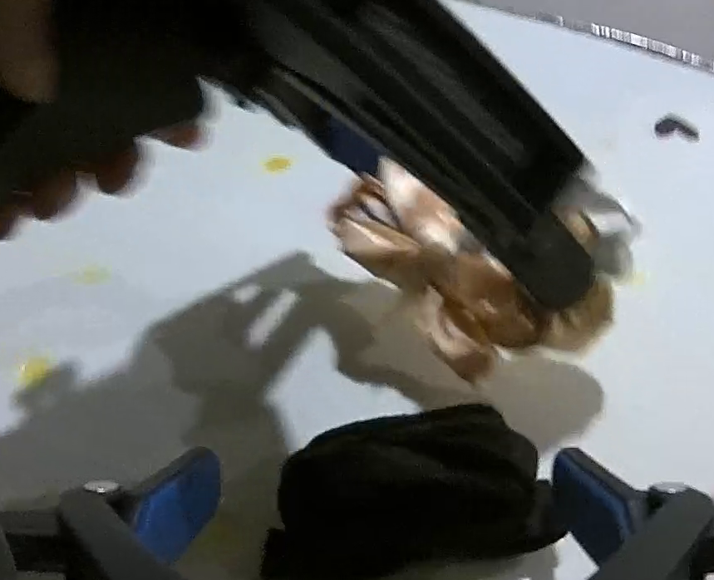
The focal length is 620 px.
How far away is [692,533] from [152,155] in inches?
13.01

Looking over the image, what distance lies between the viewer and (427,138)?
4.31 inches

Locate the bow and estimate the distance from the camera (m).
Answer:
(461, 283), 0.181 m

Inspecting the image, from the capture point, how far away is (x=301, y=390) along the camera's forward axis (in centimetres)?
22.0

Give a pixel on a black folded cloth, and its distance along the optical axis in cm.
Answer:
(411,490), 15.8 cm

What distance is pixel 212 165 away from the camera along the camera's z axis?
1.066 feet

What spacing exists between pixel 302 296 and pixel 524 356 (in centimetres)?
9.2

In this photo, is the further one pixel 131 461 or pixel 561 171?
pixel 131 461

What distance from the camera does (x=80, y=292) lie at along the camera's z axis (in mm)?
263

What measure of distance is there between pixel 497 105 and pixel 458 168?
15 mm

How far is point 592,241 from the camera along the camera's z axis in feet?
0.574

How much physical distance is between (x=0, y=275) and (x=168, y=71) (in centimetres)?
21.2

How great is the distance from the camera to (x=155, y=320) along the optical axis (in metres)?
0.248

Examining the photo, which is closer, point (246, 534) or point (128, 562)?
point (128, 562)

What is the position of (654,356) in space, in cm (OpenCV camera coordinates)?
(11.5, 2.5, 22.0)

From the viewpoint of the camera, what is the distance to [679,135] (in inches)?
12.95

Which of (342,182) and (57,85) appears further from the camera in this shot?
(342,182)

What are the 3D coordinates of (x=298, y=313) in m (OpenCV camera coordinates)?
(-0.023, 0.009, 0.246)

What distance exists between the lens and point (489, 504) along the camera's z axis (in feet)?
0.516
